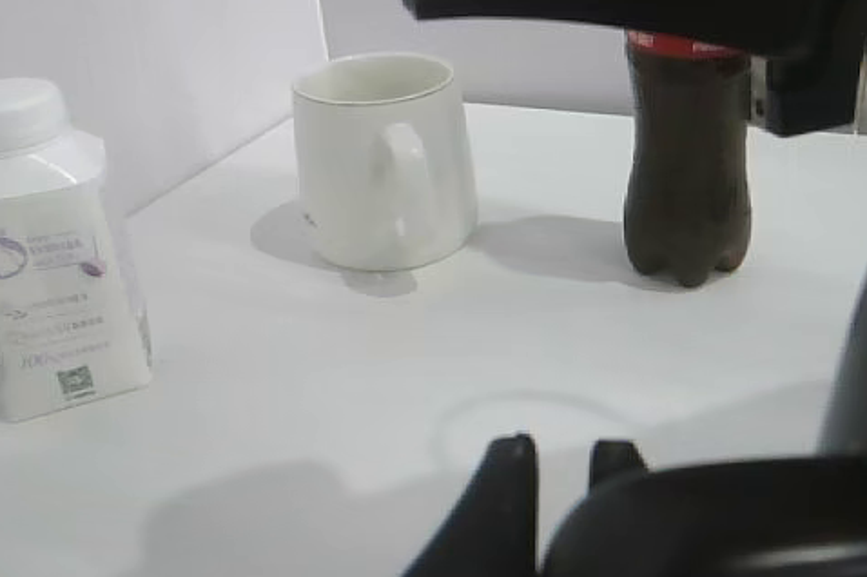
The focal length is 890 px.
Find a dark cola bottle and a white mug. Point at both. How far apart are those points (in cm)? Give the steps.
Dark cola bottle: at (686, 158), depth ~ 39.6 cm
White mug: at (381, 158), depth ~ 41.2 cm
Offset in the image plane ~ 13.8 cm
Depth offset = 41.2 - 39.6 = 1.6 cm
Distance = sqrt(offset in the image plane**2 + depth offset**2) = sqrt(13.8**2 + 1.6**2) = 13.9 cm
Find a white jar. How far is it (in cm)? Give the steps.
Position in the image: (42, 247)
Edge pixels: (56, 88), (56, 410)
Size in pixels = 410 - 88 = 322 px
True size ~ 12.5 cm
Depth = focal length * true size / size in pixels = 890 * 12.5 / 322 = 34.5 cm
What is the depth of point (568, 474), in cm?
31.5
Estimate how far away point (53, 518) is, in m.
0.306
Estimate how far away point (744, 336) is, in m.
0.388
